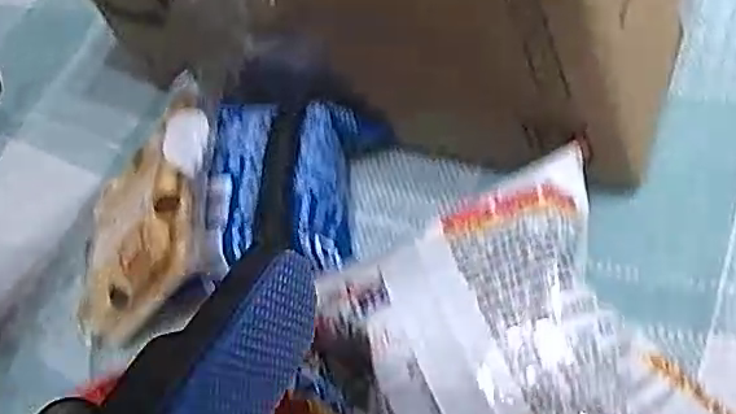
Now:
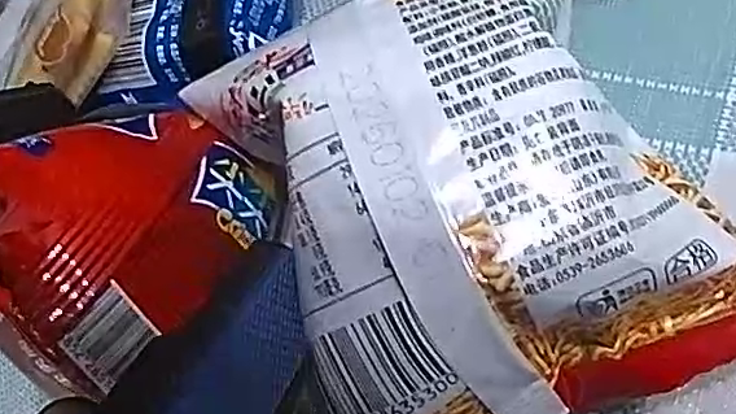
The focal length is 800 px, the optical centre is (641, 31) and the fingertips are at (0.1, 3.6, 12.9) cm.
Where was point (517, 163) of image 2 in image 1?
[550, 376]
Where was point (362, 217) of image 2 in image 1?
out of view
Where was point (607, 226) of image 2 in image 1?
out of view
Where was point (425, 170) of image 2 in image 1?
[482, 383]
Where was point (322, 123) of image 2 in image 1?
[401, 351]
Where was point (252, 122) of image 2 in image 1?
[339, 341]
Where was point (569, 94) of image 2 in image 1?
[589, 322]
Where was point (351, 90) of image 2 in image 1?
[423, 323]
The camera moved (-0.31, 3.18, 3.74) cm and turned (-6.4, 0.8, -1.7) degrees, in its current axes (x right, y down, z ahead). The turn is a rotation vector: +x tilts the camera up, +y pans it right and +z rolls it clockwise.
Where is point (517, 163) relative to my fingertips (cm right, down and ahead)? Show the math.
Same point in image 1: (550, 376)
Lens distortion: too large to triangulate
Depth by eye ≈ 11.9 cm
Right of the camera = (x - centre x) × depth / focal length = (517 - 641) × 11.9 / 800 = -1.8 cm
Down from the camera = (y - centre y) × depth / focal length = (163 - 31) × 11.9 / 800 = 2.0 cm
Offset = (right, down, depth) - fingertips = (-1.8, 2.0, 11.9) - (0.1, 3.6, 12.9) = (-1.9, -1.6, -1.0) cm
Is that point where the fingertips would close? no
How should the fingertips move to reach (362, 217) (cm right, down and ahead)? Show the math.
Same point in image 1: out of view, so can't triangulate
Depth by eye ≈ 11.2 cm
Right of the camera ≈ -4.2 cm
Down from the camera ≈ 2.8 cm
Offset = (right, down, depth) - fingertips = (-4.2, 2.8, 11.2) - (0.1, 3.6, 12.9) = (-4.3, -0.8, -1.7) cm
Is that point where the fingertips would close? maybe
